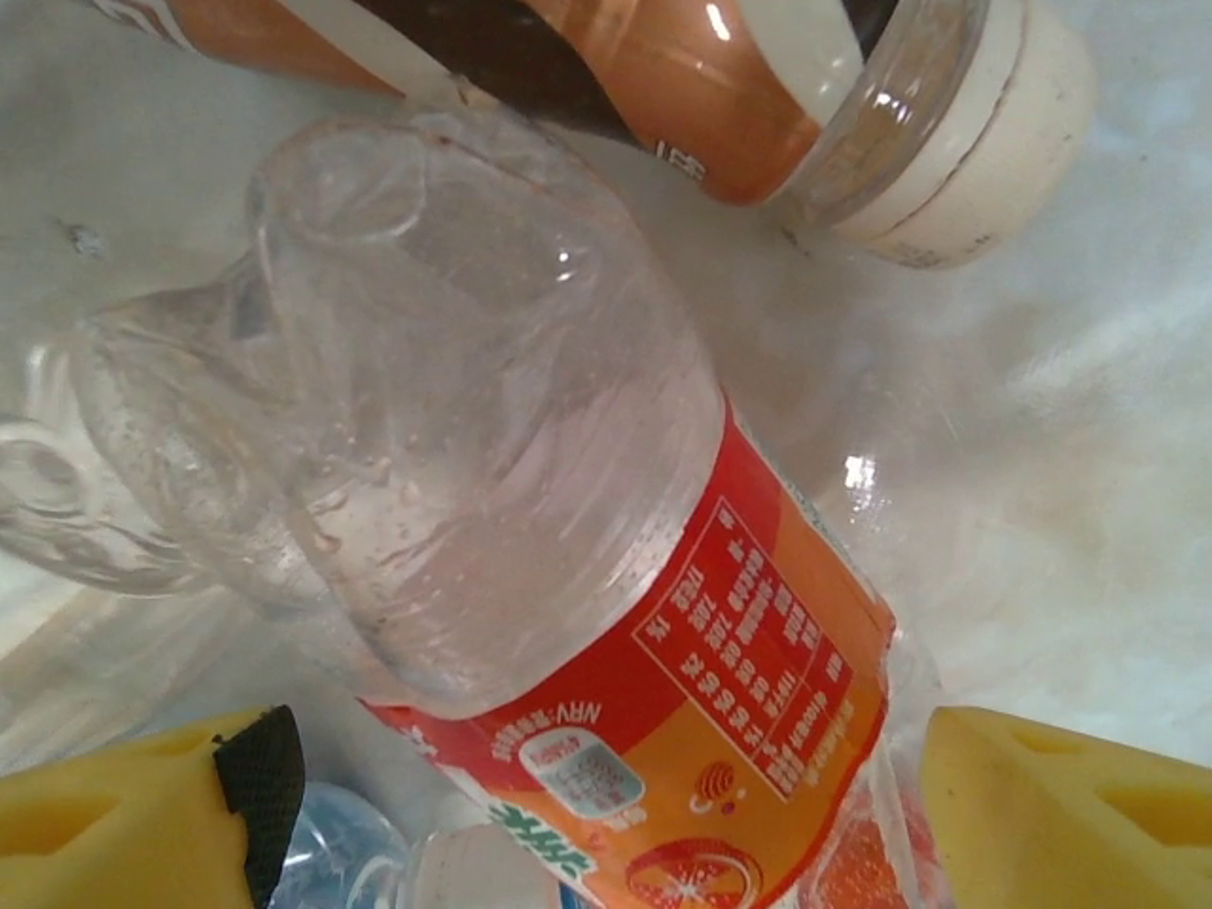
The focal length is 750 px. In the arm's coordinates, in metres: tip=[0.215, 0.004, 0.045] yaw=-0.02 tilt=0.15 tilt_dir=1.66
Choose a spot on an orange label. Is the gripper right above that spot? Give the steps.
Orange label: at (730, 711)
Where the gripper would land: (611, 743)
Gap right in the image ≈ 0.012 m
Gap up in the image ≈ 0.017 m
Image right, in the arm's axes = (cos(yaw), sin(yaw)) = (cos(-0.02), sin(-0.02)) = (1.000, -0.020)
Image up, in the arm's axes = (-sin(yaw), cos(yaw)) = (0.020, 1.000)
Move = gap right × image right + gap up × image up = 0.012 × (1.000, -0.020) + 0.017 × (0.020, 1.000) = (0.012, 0.017) m
Target = tip + move = (0.215, 0.004) + (0.012, 0.017) = (0.227, 0.021) m
Distance to move = √(0.012² + 0.017²) = 0.021 m
Lined up (within 0.02 m)? 0.021 ≥ 0.02, so no
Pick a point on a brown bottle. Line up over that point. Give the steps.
Brown bottle: at (720, 78)
Where the gripper would land: (611, 743)
Gap right in the image ≈ 0.010 m
Gap up in the image ≈ 0.076 m
Image right, in the arm's axes = (cos(yaw), sin(yaw)) = (cos(-0.02), sin(-0.02)) = (1.000, -0.020)
Image up, in the arm's axes = (-sin(yaw), cos(yaw)) = (0.020, 1.000)
Move = gap right × image right + gap up × image up = 0.010 × (1.000, -0.020) + 0.076 × (0.020, 1.000) = (0.012, 0.076) m
Target = tip + move = (0.215, 0.004) + (0.012, 0.076) = (0.227, 0.080) m
Distance to move = √(0.012² + 0.076²) = 0.077 m
Lined up already (within 0.02 m)? 0.077 ≥ 0.02, so no
